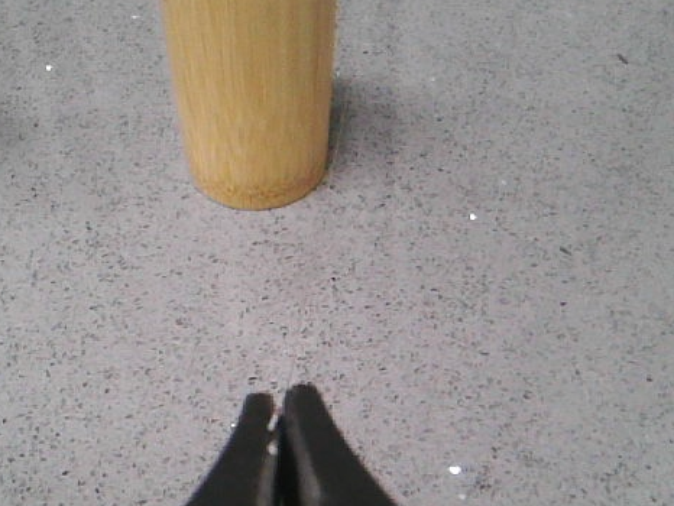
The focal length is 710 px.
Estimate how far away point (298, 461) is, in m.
0.09
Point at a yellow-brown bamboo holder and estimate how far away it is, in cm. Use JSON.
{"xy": [229, 86], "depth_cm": 31.3}
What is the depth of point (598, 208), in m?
0.38
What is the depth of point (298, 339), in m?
0.33
